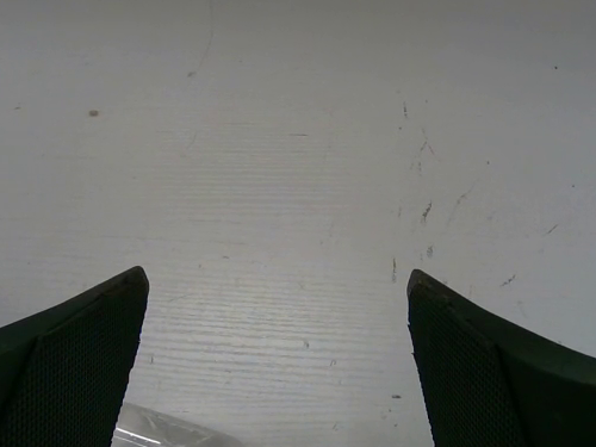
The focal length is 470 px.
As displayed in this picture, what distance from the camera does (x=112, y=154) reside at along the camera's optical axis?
30.5cm

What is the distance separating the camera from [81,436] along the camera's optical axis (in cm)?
10.4

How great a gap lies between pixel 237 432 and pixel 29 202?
0.190m

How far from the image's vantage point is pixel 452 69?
341mm

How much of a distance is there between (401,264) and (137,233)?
0.511 feet

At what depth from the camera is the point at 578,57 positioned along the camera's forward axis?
1.140ft

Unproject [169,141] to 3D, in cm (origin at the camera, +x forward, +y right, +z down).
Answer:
(31.0, -8.5, -5.5)

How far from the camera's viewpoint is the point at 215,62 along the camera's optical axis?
1.132 feet

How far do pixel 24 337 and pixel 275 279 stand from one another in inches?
7.05

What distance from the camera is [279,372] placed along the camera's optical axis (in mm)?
238

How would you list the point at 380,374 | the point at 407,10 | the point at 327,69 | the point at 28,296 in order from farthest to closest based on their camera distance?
1. the point at 407,10
2. the point at 327,69
3. the point at 28,296
4. the point at 380,374

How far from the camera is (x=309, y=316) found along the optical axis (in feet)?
0.829

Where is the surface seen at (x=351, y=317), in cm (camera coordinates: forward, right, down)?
(25.2, 2.9, 5.1)

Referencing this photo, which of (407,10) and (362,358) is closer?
(362,358)

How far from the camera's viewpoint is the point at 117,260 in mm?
269

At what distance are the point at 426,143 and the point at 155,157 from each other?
0.582 feet

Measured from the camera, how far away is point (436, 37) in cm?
35.7

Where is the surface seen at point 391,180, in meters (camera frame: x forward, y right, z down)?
(0.295, 0.059, -0.027)

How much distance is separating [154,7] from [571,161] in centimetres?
33.0

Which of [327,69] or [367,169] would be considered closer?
[367,169]

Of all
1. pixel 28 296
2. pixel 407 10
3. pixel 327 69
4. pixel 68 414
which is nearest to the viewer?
pixel 68 414

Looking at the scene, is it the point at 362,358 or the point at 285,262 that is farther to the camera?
the point at 285,262

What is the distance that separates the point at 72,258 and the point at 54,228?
0.082 feet
